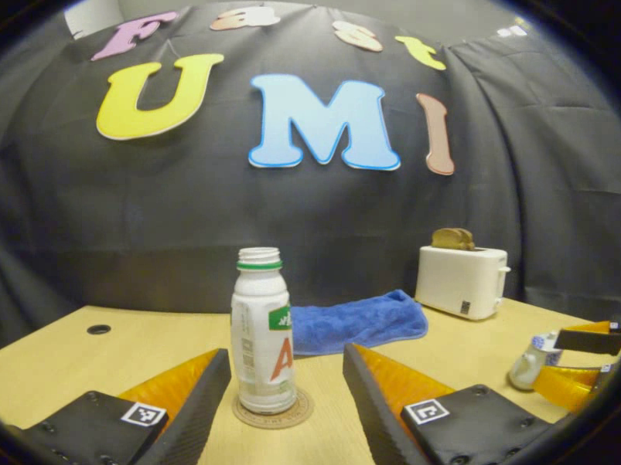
point-to-point distance pixel 374,87–pixel 276,120 (centimeters): 32
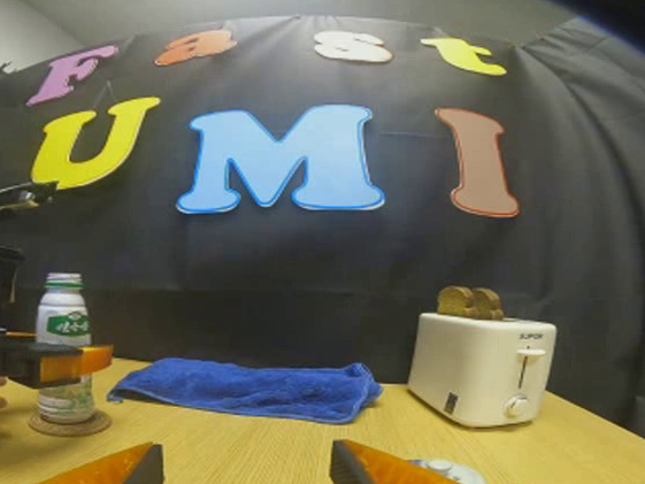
point-to-point distance pixel 125,275–pixel 333,68 (centimeters): 63
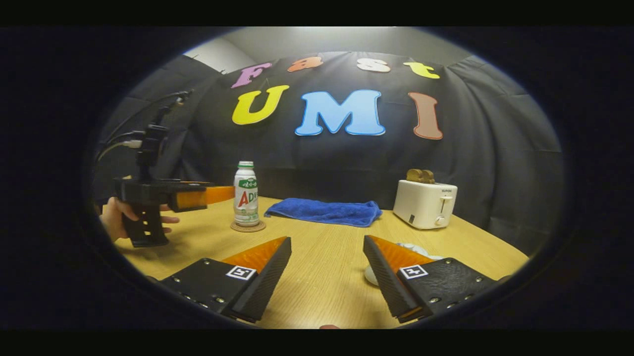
point-to-point distance pixel 226,180–pixel 260,137 (centimeters): 31
